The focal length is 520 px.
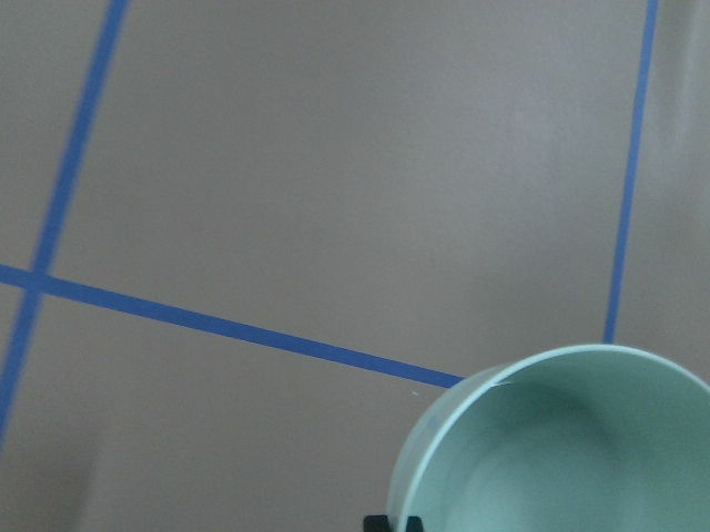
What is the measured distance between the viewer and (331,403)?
0.342m

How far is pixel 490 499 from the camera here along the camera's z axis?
21.3 centimetres

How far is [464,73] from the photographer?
15.45 inches

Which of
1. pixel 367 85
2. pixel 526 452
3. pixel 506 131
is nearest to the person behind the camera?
pixel 526 452

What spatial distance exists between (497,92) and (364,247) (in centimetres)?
16.6

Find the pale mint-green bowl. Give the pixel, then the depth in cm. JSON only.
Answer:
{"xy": [566, 444], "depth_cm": 21.5}

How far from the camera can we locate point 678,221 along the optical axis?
44.8cm

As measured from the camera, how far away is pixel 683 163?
455 mm

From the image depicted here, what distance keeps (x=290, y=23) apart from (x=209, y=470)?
0.974 ft

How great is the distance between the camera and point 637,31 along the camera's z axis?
0.451 m

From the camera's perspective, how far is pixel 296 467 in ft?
1.088

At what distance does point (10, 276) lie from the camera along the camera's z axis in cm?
29.2

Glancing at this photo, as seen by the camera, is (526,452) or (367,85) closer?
(526,452)

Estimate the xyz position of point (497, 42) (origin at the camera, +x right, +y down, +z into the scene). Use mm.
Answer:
(111, -178, 404)

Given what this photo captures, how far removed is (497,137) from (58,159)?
0.989ft

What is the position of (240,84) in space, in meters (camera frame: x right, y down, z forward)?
(-0.076, -0.121, 0.339)

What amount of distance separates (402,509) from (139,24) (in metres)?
0.317

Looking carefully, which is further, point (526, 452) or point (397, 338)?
point (397, 338)
